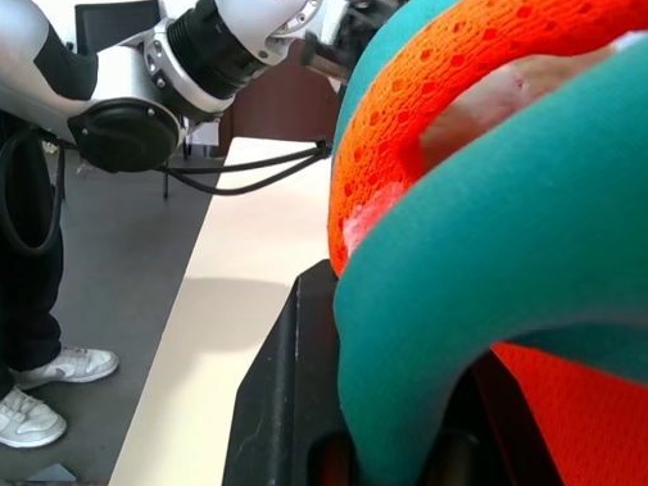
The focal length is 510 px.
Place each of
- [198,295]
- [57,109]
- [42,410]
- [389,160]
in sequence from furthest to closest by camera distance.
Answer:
1. [42,410]
2. [198,295]
3. [57,109]
4. [389,160]

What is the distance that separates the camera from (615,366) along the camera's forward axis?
6.5cm

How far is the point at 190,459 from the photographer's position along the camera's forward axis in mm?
297

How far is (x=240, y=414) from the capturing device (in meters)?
0.064

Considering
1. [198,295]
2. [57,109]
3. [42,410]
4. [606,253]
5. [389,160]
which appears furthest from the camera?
[42,410]

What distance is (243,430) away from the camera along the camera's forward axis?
6.2 cm

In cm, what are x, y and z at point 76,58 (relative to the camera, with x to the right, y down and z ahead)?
(-14.8, -11.0, 29.5)

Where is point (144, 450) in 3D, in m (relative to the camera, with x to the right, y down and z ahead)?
(-0.105, 0.122, 0.297)

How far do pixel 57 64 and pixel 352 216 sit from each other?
0.281 m

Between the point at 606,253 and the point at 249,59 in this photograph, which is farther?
the point at 249,59

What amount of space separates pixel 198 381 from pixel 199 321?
6.2 centimetres

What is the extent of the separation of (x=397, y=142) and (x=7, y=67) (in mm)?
281

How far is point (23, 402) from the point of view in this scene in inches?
46.98

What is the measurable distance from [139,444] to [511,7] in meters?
0.313

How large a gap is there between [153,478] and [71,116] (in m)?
0.215

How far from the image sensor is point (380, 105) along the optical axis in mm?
66

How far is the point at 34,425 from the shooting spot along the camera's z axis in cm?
117.7

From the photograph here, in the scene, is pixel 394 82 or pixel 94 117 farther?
pixel 94 117

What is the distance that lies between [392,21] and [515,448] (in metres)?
0.065

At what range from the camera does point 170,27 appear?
30.5 cm

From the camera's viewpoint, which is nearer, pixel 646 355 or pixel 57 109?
pixel 646 355

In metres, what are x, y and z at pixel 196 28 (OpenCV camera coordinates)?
(-0.074, -0.125, 0.291)

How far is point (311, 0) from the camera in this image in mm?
269
